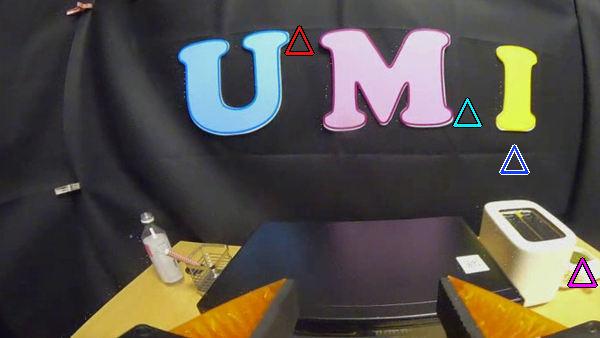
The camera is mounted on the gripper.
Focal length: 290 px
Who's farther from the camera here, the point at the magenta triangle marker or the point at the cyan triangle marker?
point at the cyan triangle marker

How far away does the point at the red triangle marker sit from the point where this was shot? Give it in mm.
719

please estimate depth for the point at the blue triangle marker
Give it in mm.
696

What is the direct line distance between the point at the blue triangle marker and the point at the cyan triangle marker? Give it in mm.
235

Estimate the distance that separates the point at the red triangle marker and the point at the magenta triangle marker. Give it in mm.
913

